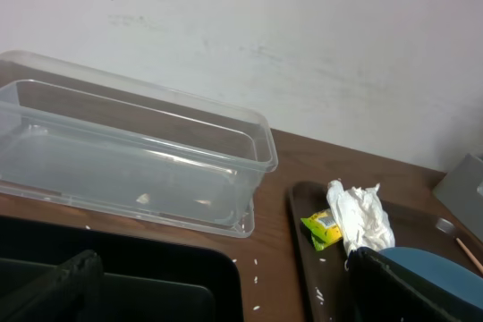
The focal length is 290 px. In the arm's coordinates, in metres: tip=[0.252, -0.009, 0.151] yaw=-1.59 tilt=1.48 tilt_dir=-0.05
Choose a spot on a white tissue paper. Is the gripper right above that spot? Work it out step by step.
White tissue paper: pixel (361, 218)
Spot straight below the gripper: below the image
Gap right in the image ≈ 0.212 m
Gap up in the image ≈ 0.204 m
Image right, in the arm's axes = (cos(yaw), sin(yaw)) = (cos(-1.59), sin(-1.59)) = (-0.019, -1.000)
Image up, in the arm's axes = (-sin(yaw), cos(yaw)) = (1.000, -0.019)
Move = gap right × image right + gap up × image up = 0.212 × (-0.019, -1.000) + 0.204 × (1.000, -0.019) = (0.200, -0.216) m
Goal = tip + move = (0.252, -0.009) + (0.200, -0.216) = (0.452, -0.225) m
Distance to move = √(0.200² + (-0.216)²) = 0.294 m
Lined up (within 0.02 m)? 0.294 ≥ 0.02, so no
